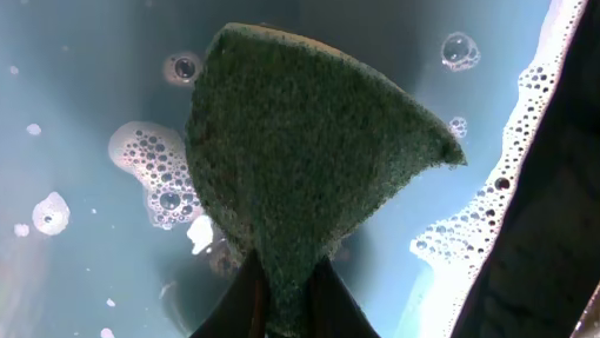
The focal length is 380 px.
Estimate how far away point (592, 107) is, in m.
0.105
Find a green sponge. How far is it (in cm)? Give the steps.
Pixel: (313, 138)
Edge pixels: (198, 78), (356, 226)
Span in the image = √((356 - 198)² + (226 - 78)²) = 216 px
True span ≈ 4.9 cm
Depth = focal length × true span / span in the image = 380 × 4.9 / 216 = 8.6 cm
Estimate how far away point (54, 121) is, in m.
0.101
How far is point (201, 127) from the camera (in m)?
0.088
